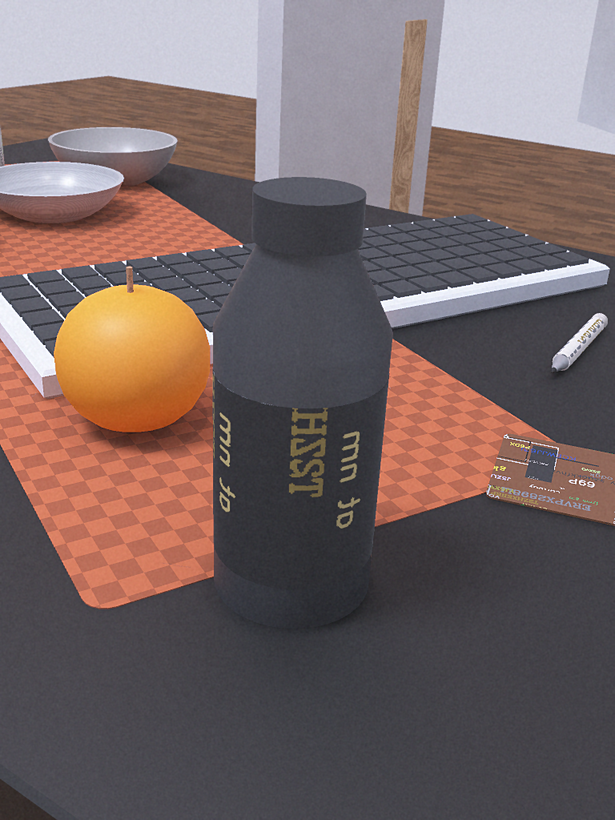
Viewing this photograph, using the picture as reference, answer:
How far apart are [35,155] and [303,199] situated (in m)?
0.67

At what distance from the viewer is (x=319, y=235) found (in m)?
0.23

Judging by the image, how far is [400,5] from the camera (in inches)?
67.28

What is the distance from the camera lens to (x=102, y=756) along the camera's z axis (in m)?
0.23

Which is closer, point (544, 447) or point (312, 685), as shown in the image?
point (312, 685)

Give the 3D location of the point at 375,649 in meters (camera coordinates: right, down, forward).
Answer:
(0.020, 0.071, 0.265)

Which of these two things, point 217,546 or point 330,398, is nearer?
point 330,398

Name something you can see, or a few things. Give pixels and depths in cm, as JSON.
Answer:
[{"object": "bowl", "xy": [56, 184], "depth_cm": 68.2}]

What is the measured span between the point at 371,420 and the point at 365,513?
3.2 centimetres

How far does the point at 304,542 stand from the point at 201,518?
0.07 metres

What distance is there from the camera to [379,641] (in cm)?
26.9

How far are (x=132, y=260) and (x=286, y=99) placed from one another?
1.06 metres

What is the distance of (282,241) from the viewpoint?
0.746ft

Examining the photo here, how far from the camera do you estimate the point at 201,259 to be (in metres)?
0.53

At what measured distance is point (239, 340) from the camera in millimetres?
236

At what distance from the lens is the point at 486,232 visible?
602 mm

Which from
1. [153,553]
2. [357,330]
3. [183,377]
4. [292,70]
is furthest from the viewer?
[292,70]

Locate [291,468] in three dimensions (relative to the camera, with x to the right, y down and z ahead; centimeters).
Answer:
(-0.4, 1.6, 24.5)
